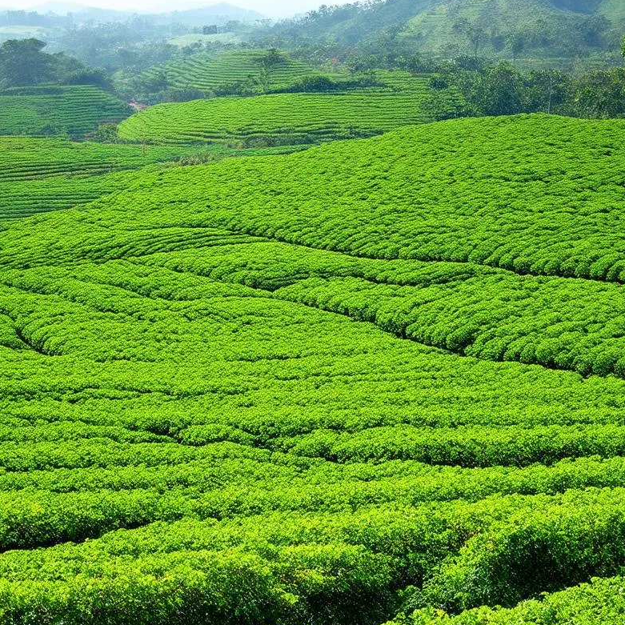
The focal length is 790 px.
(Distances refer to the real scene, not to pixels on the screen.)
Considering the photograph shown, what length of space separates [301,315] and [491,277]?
11.6m

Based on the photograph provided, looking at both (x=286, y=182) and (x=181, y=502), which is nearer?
(x=181, y=502)

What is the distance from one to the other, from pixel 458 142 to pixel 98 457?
5226 centimetres

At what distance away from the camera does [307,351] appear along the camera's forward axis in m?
40.6

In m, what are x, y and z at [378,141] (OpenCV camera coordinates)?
(6.46, -16.90, 78.01)

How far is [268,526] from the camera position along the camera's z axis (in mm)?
23086

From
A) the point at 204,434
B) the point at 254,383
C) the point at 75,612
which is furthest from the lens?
the point at 254,383

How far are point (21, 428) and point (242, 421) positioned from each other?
903 cm

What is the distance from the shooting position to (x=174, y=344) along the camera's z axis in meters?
42.9

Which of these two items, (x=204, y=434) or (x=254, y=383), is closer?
(x=204, y=434)

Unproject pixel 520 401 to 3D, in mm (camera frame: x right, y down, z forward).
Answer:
(8549, 3651, 32692)

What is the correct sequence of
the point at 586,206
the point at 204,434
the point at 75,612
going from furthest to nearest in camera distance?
the point at 586,206 > the point at 204,434 > the point at 75,612

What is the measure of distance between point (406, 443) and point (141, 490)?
9644mm

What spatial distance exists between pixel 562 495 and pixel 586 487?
1406 millimetres

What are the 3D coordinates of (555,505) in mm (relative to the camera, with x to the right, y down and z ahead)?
(6860, 5441, 22466)

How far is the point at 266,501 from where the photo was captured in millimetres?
25441

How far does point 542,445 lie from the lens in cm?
2814

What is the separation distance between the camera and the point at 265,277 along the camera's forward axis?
51872 mm

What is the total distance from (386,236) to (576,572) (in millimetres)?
36854

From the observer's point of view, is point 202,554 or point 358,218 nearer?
point 202,554

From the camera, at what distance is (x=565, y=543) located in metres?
20.4

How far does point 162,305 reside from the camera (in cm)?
4907

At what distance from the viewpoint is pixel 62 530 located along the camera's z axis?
942 inches
